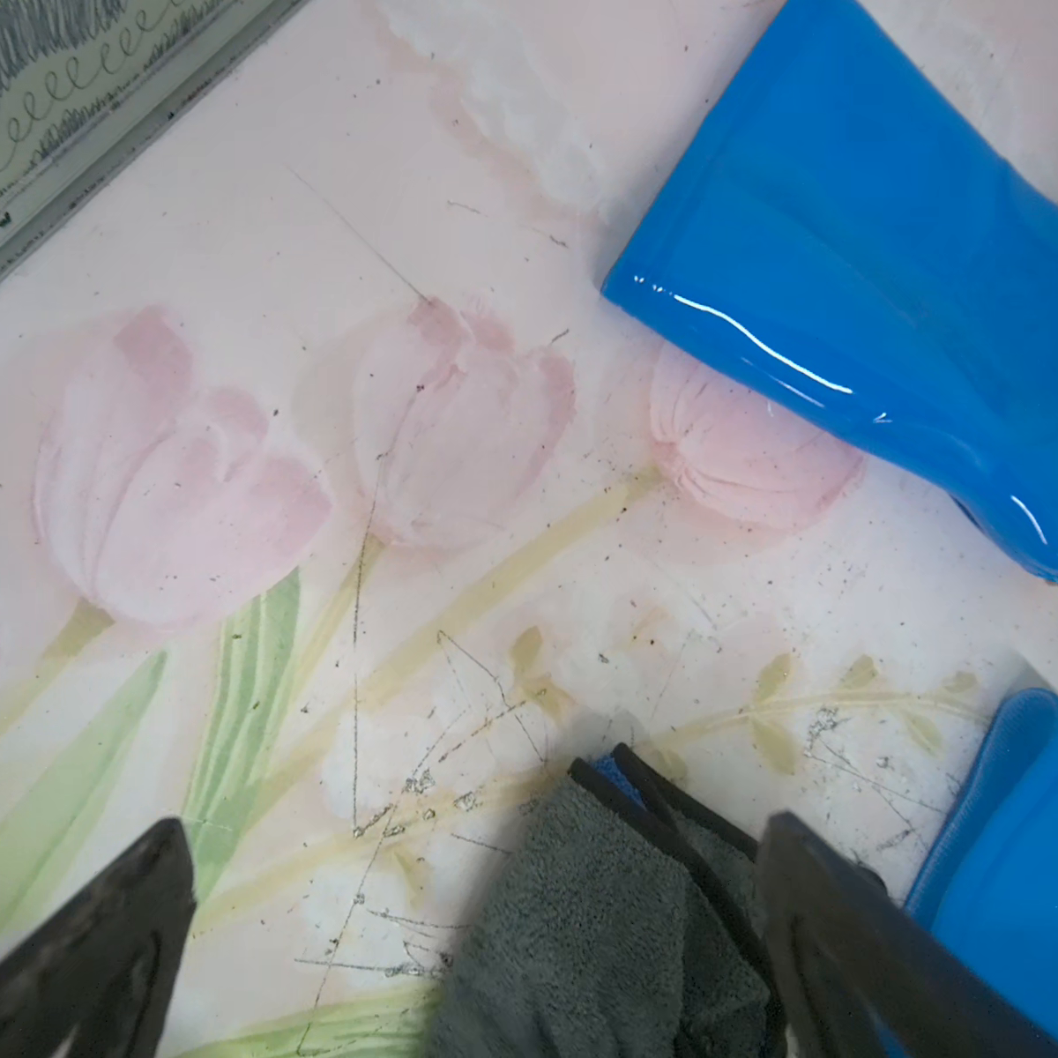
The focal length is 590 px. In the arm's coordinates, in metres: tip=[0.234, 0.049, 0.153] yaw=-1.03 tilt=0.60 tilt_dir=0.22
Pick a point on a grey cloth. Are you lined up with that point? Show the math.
Grey cloth: pixel (614, 957)
Spot straight below the gripper: (398, 688)
Error right in the picture ≈ 0.079 m
Error up in the picture ≈ -0.090 m
Picture right, in the arm's axes = (cos(yaw), sin(yaw)) = (cos(-1.03), sin(-1.03)) = (0.515, -0.857)
Picture up, in the arm's axes = (-sin(yaw), cos(yaw)) = (0.857, 0.515)
Move = error right × picture right + error up × picture up = 0.079 × (0.515, -0.857) + (-0.090) × (0.857, 0.515) = (-0.036, -0.114) m
New position = tip + move = (0.234, 0.049) + (-0.036, -0.114) = (0.198, -0.065) m
Length of the move = √((-0.036)² + (-0.114)²) = 0.120 m
Lined up (within 0.02 m)? 0.120 ≥ 0.02, so no
